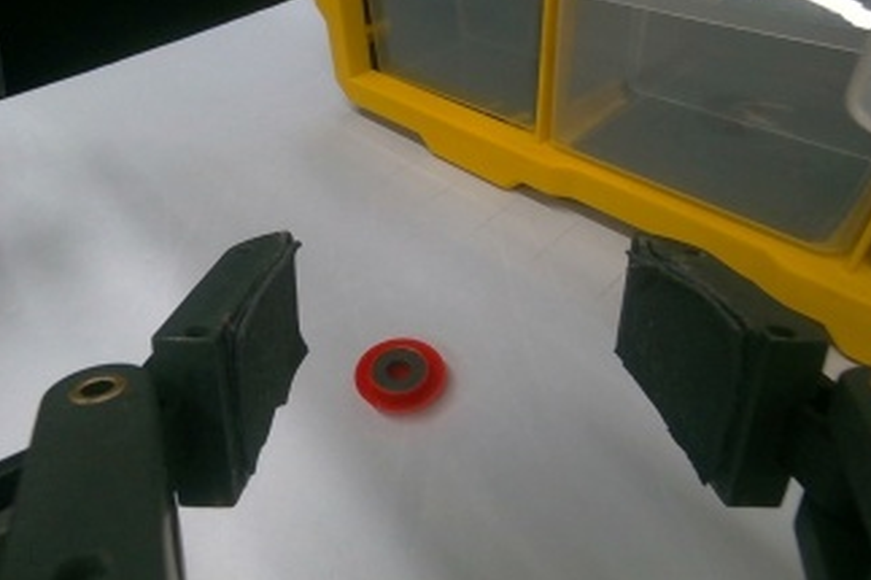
how wide would u say the red disc is

roughly 2.9 centimetres

